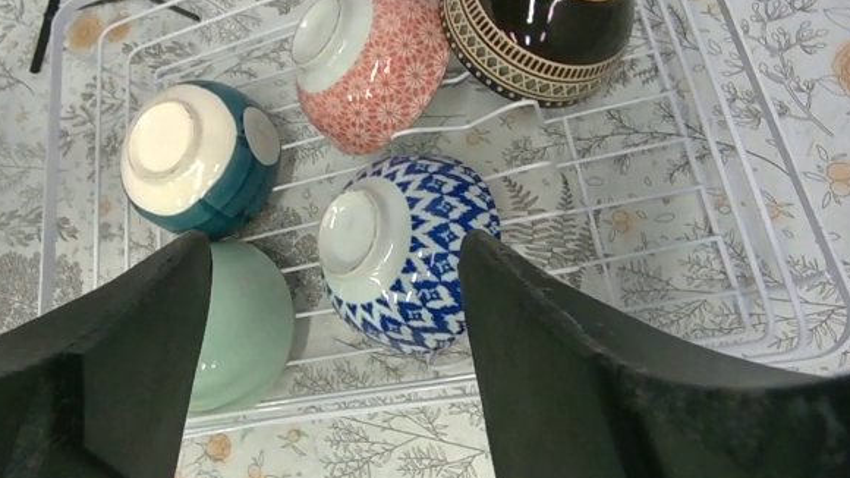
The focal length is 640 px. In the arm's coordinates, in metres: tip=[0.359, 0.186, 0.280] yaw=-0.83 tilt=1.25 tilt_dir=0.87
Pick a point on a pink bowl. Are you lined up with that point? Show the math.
Pink bowl: pixel (371, 49)
Spot straight below the gripper: (505, 339)
Gap right in the image ~ -0.043 m
Gap up in the image ~ 0.150 m
Image right, in the arm's axes = (cos(yaw), sin(yaw)) = (cos(-0.83), sin(-0.83)) = (0.675, -0.738)
Image up, in the arm's axes = (-sin(yaw), cos(yaw)) = (0.738, 0.675)
Move = gap right * image right + gap up * image up = -0.043 * (0.675, -0.738) + 0.150 * (0.738, 0.675) = (0.082, 0.133) m
Target = tip + move = (0.359, 0.186) + (0.082, 0.133) = (0.441, 0.319) m
Length of the move = sqrt(0.082**2 + 0.133**2) = 0.156 m
Lined up (within 0.02 m)? 0.156 >= 0.02, so no
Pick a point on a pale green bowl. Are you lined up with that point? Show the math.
Pale green bowl: pixel (246, 342)
Spot straight below the gripper: (505, 339)
Gap right in the image ~ -0.143 m
Gap up in the image ~ -0.002 m
Image right, in the arm's axes = (cos(yaw), sin(yaw)) = (cos(-0.83), sin(-0.83)) = (0.675, -0.738)
Image up, in the arm's axes = (-sin(yaw), cos(yaw)) = (0.738, 0.675)
Move = gap right * image right + gap up * image up = -0.143 * (0.675, -0.738) + (-0.002) * (0.738, 0.675) = (-0.098, 0.104) m
Target = tip + move = (0.359, 0.186) + (-0.098, 0.104) = (0.261, 0.290) m
Length of the move = sqrt((-0.098)**2 + 0.104**2) = 0.143 m
Lined up (within 0.02 m)? 0.143 >= 0.02, so no
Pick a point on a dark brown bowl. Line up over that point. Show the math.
Dark brown bowl: pixel (535, 5)
Spot straight below the gripper: (505, 339)
Gap right in the image ~ 0.047 m
Gap up in the image ~ 0.155 m
Image right, in the arm's axes = (cos(yaw), sin(yaw)) = (cos(-0.83), sin(-0.83)) = (0.675, -0.738)
Image up, in the arm's axes = (-sin(yaw), cos(yaw)) = (0.738, 0.675)
Move = gap right * image right + gap up * image up = 0.047 * (0.675, -0.738) + 0.155 * (0.738, 0.675) = (0.146, 0.070) m
Target = tip + move = (0.359, 0.186) + (0.146, 0.070) = (0.505, 0.256) m
Length of the move = sqrt(0.146**2 + 0.070**2) = 0.162 m
Already lined up (within 0.02 m)? 0.162 >= 0.02, so no
